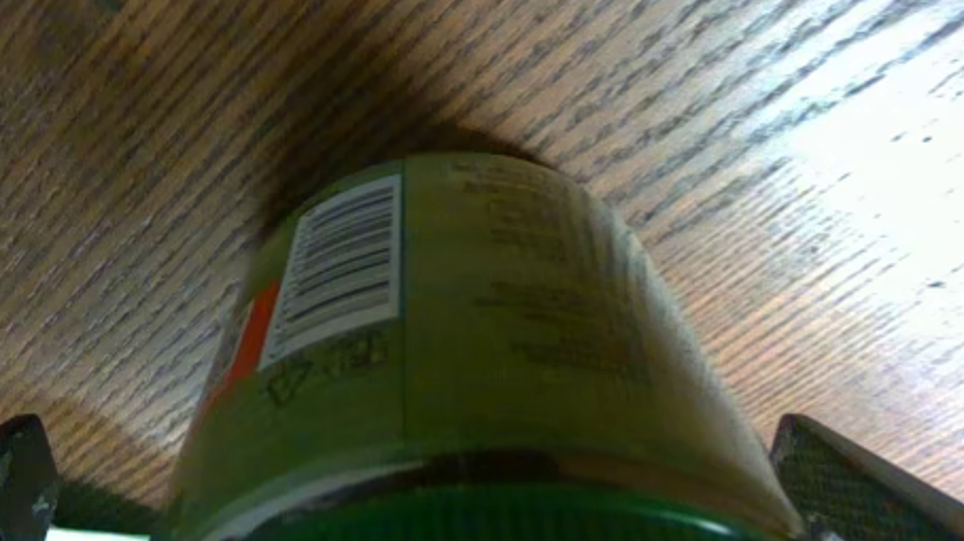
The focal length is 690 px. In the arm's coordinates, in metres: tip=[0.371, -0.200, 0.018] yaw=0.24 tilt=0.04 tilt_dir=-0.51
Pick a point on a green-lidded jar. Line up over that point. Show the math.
Green-lidded jar: pixel (468, 425)
Going straight down, the gripper lands at: (412, 338)
Offset right in the image: about 0.005 m
Offset up in the image: about 0.032 m (measured in the arm's xy plane; from this camera angle, the point appears below the landing spot)
Image right, in the arm's axes = (cos(yaw), sin(yaw)) = (cos(0.24), sin(0.24)) = (0.971, 0.238)
Image up, in the arm's axes = (-sin(yaw), cos(yaw)) = (-0.238, 0.971)
Move = offset right * image right + offset up * image up = 0.005 * (0.971, 0.238) + 0.032 * (-0.238, 0.971) = (-0.003, 0.032) m
Goal = tip + move = (0.371, -0.200) + (-0.003, 0.032) = (0.368, -0.168) m
Distance to move = sqrt((-0.003)^2 + 0.032^2) = 0.032 m
Lined up to begin with (within 0.02 m)? 0.032 >= 0.02, so no
